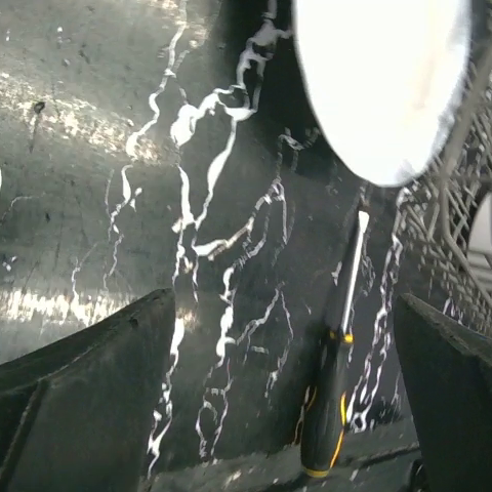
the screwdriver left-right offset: right 2.6 cm
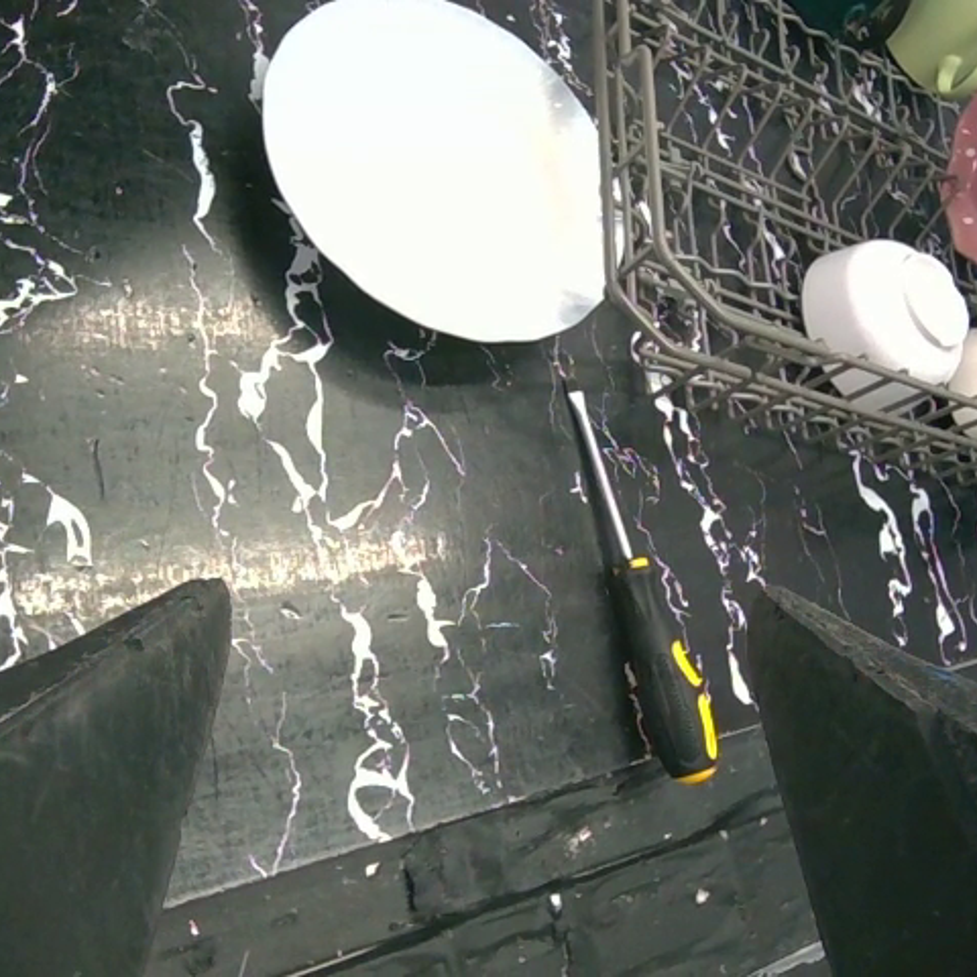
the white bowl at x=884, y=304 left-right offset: right 22.1 cm
